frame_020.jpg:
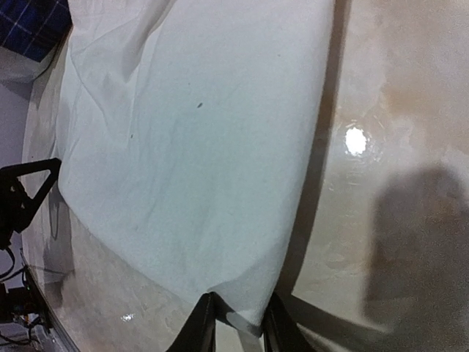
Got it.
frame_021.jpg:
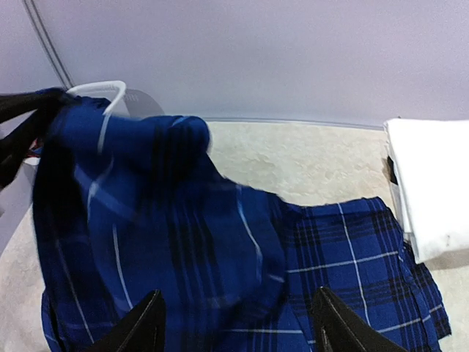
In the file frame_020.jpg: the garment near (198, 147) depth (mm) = 117
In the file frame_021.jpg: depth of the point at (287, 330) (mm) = 265
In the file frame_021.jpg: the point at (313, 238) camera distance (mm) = 351
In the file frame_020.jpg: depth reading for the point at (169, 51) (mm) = 127
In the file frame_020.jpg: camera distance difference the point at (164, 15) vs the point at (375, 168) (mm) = 54
